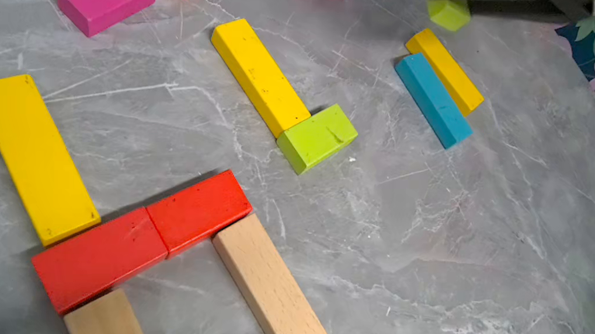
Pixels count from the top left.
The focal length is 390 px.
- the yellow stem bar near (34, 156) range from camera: 21 centimetres.
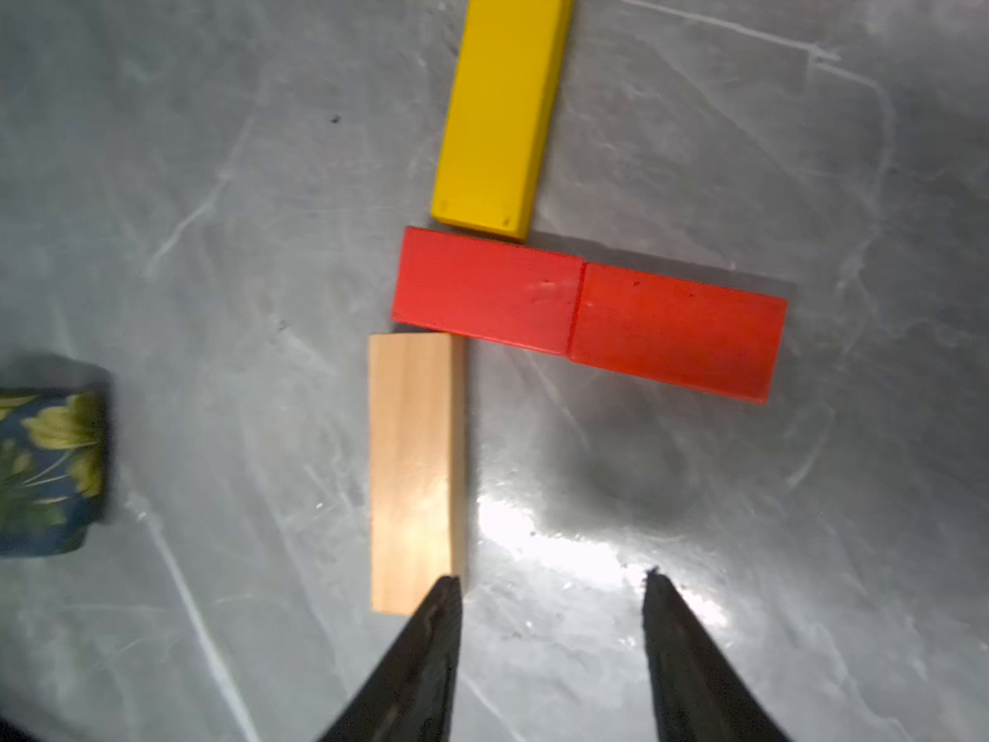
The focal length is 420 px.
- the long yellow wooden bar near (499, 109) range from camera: 13 centimetres.
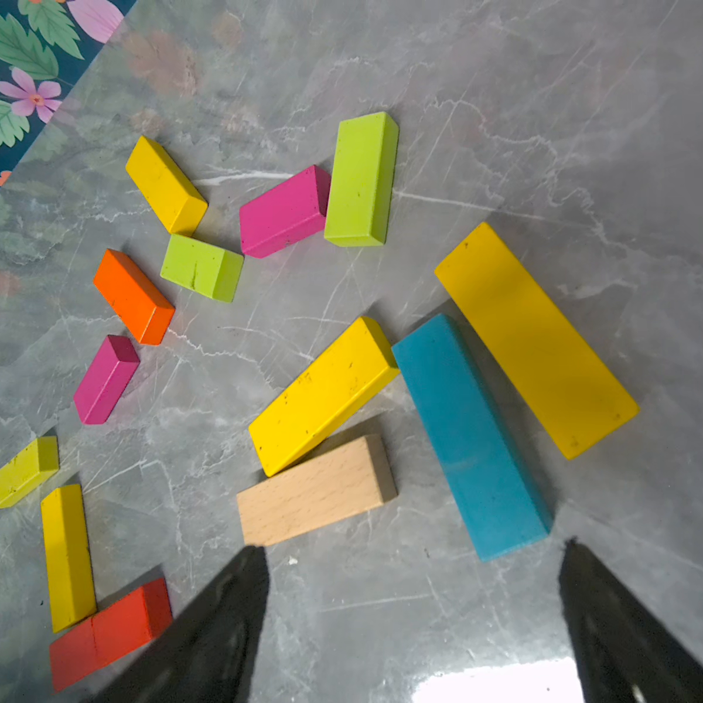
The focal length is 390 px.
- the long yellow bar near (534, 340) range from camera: 15 centimetres.
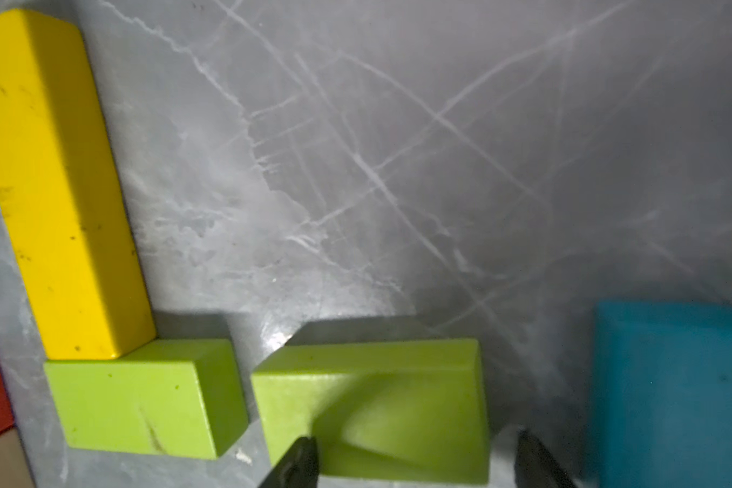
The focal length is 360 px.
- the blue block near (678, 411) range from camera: 7 centimetres.
